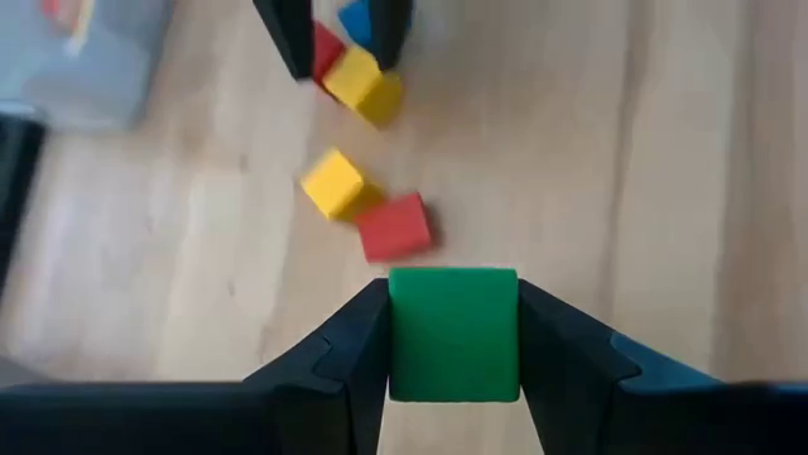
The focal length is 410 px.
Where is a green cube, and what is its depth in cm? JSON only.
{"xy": [456, 329], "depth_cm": 9.0}
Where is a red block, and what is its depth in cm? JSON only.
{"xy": [394, 226], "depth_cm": 21.9}
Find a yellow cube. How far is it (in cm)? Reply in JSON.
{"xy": [344, 195], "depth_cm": 22.4}
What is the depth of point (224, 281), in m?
0.281
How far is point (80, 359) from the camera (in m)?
0.319
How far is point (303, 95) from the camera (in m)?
0.284
